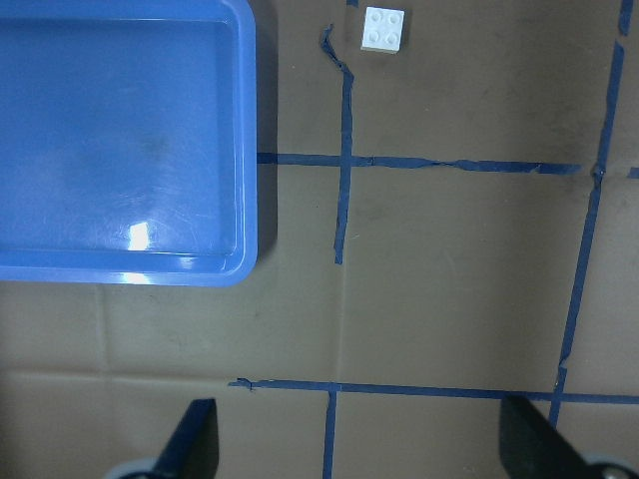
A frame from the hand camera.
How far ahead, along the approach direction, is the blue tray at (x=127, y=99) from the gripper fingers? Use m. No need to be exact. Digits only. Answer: 0.28
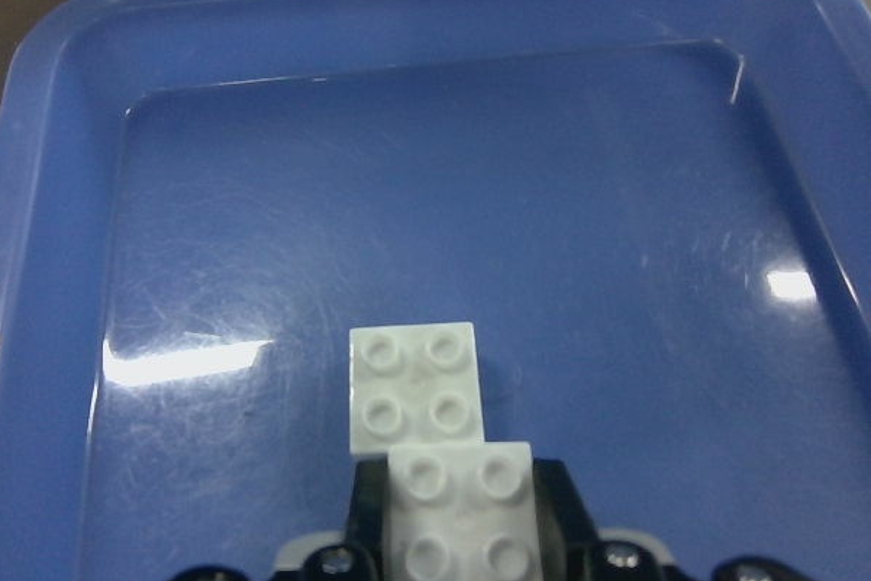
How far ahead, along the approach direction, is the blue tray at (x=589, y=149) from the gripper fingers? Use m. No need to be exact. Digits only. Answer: 0.07
